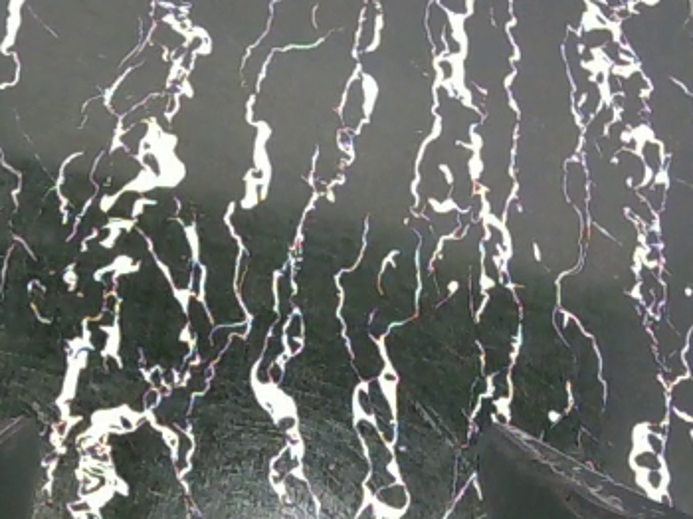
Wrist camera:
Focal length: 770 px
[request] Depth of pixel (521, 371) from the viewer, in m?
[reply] About 0.435 meters
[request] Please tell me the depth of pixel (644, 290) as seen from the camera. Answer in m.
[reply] About 0.478 meters
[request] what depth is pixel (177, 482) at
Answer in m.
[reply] About 0.357 meters
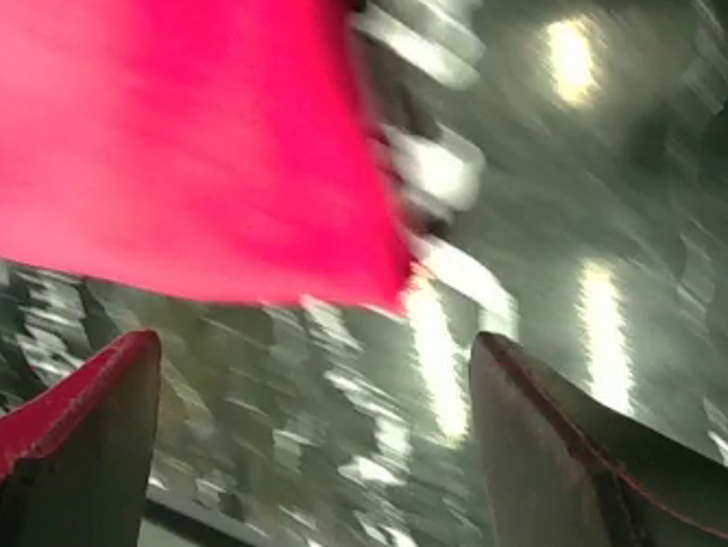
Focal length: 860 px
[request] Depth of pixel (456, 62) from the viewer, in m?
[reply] About 0.153 meters
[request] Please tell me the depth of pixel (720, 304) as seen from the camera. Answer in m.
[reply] About 0.159 meters
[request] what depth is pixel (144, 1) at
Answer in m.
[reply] About 0.159 meters
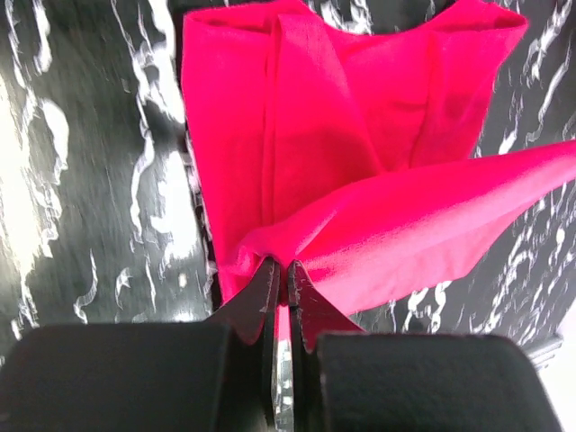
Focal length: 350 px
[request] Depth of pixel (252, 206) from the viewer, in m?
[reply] About 0.226 meters
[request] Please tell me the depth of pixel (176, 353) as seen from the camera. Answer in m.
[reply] About 0.032 meters
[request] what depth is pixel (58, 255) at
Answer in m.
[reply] About 0.203 meters
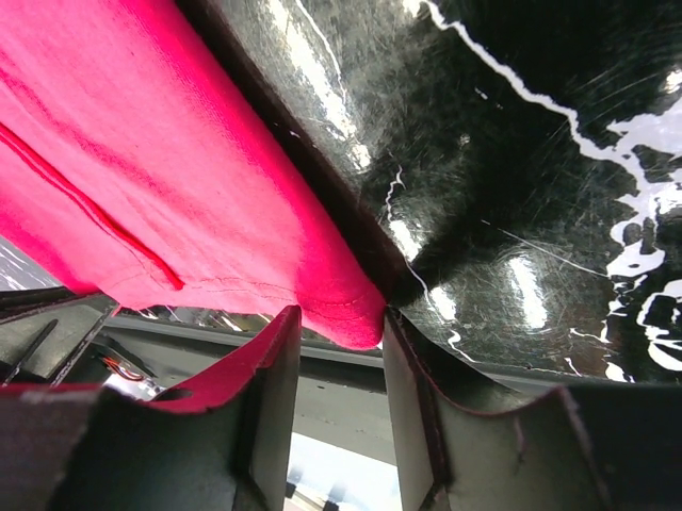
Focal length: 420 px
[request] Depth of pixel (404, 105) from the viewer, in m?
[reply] About 0.087 meters
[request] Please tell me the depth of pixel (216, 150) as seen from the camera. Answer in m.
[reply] About 0.112 meters
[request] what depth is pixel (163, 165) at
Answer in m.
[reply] About 0.131 meters
